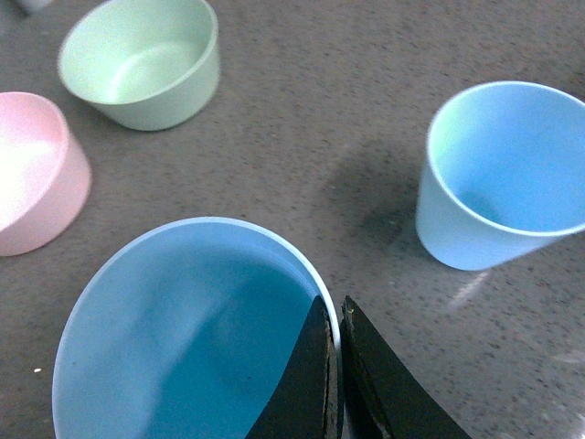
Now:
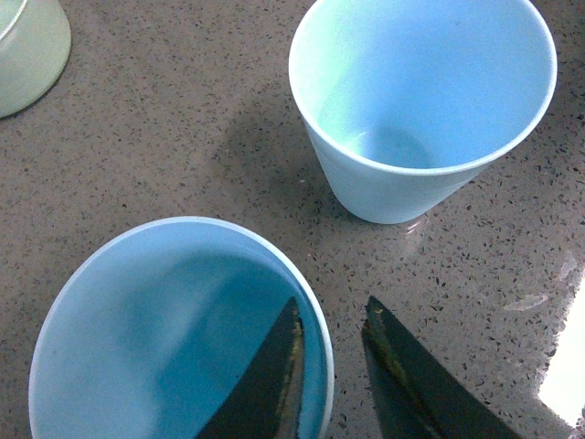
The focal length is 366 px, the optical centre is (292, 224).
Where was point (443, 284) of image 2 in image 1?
[502, 328]
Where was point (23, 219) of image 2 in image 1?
[159, 212]
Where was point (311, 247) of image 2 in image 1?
[393, 277]
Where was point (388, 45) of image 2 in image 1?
[490, 133]
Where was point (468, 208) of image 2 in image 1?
[530, 269]
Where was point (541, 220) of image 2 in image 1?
out of view
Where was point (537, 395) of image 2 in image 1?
[577, 436]
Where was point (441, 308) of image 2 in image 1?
[498, 347]
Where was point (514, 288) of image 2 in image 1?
[563, 342]
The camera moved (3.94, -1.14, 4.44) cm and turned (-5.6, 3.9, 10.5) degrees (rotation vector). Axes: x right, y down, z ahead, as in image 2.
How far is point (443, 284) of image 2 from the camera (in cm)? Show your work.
Match in image 1: (502, 328)
Lens distortion: small
Corrected for the turn = (502, 328) rotated by (5.6, -3.9, -10.5) degrees = (478, 252)
Disparity in x = 478 - 443 = 35 px
Pixels from centre = 478 - 292 = 186 px
Depth = (focal length * move right - pixels from centre * move ahead) / disparity = (366 * 3.94 - 186 * 4.44) / 35 = (1442.04 - 825.84) / 35 = 616.2 / 35 = 17.6 cm
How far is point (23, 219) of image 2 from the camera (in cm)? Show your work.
Match in image 1: (159, 212)
Lens distortion: small
Corrected for the turn = (159, 212) rotated by (5.6, -3.9, -10.5) degrees = (126, 203)
Disparity in x = 126 - 23 = 103 px
Pixels from centre = 126 - 292 = -166 px
Depth = (focal length * move right - pixels from centre * move ahead) / disparity = (366 * 3.94 - (-166) * 4.44) / 103 = (1442.04 - (-737.04)) / 103 = 2179.08 / 103 = 21.2 cm
